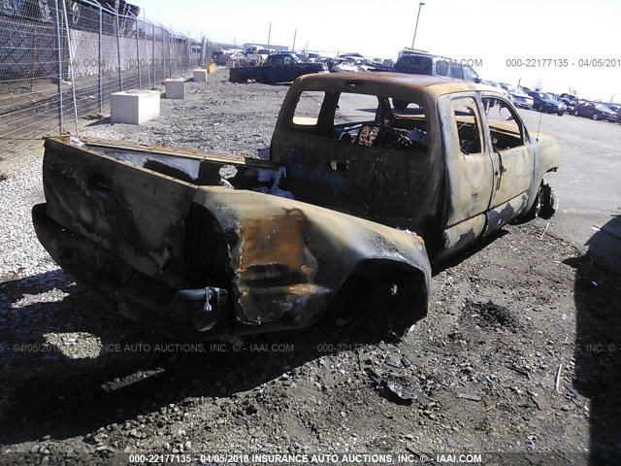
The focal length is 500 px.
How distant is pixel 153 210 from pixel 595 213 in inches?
272

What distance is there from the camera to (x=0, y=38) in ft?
26.1

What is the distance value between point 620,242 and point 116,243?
231 inches

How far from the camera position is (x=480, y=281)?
4598mm

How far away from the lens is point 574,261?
524 centimetres

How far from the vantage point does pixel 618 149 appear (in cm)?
1505

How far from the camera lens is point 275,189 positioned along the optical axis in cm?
441

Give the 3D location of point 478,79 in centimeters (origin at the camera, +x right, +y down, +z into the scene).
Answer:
(588, -537, 1744)

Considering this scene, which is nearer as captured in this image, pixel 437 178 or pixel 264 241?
pixel 264 241

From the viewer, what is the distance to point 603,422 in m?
2.88

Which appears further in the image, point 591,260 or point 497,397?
point 591,260

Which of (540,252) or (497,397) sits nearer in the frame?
(497,397)

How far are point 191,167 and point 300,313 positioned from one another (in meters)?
1.78

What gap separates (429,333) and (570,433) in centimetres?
113

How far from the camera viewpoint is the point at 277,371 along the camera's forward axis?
3.11m

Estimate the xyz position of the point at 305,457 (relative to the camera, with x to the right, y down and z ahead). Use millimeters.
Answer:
(-26, 1108, 2463)

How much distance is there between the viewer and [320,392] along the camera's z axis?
9.66 ft

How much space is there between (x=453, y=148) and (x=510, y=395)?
5.89ft

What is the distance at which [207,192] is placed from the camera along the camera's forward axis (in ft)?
8.16

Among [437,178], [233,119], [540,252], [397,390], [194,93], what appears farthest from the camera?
[194,93]

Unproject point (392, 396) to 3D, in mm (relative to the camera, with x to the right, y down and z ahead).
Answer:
(485, 967, 2955)

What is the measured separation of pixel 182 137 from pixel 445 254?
24.2 ft

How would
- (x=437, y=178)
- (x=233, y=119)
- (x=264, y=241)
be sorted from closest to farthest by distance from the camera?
(x=264, y=241), (x=437, y=178), (x=233, y=119)
